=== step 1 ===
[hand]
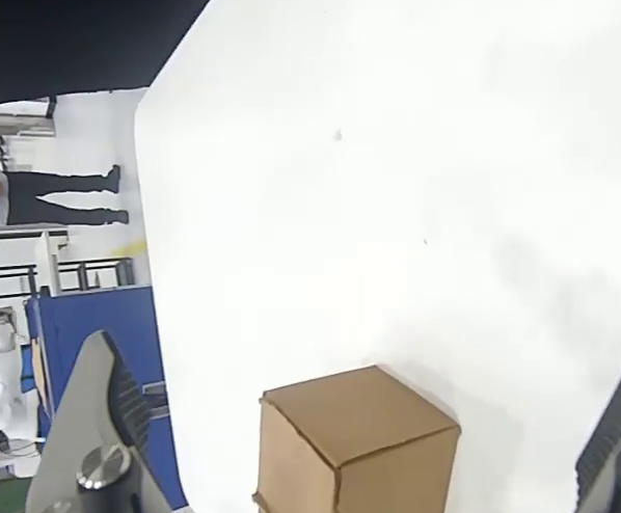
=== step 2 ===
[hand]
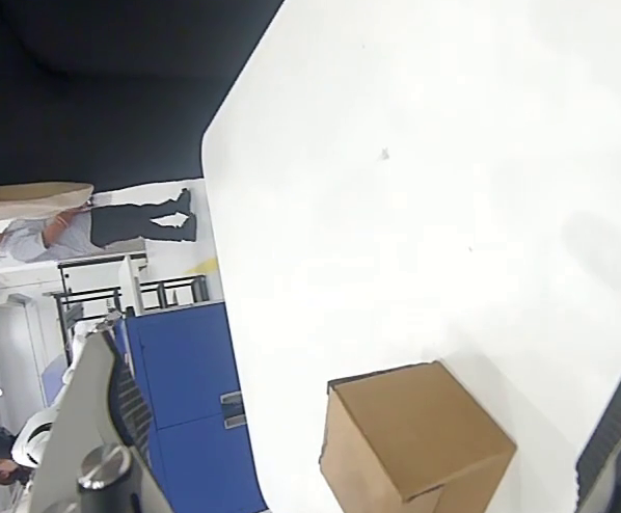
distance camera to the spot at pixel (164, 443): 1345 millimetres
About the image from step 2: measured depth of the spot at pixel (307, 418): 534 millimetres
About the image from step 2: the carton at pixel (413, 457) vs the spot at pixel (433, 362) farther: the spot at pixel (433, 362)
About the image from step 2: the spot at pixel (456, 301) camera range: 296 millimetres
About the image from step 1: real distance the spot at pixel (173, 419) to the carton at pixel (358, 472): 540 millimetres
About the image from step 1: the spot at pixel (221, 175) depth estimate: 488 millimetres
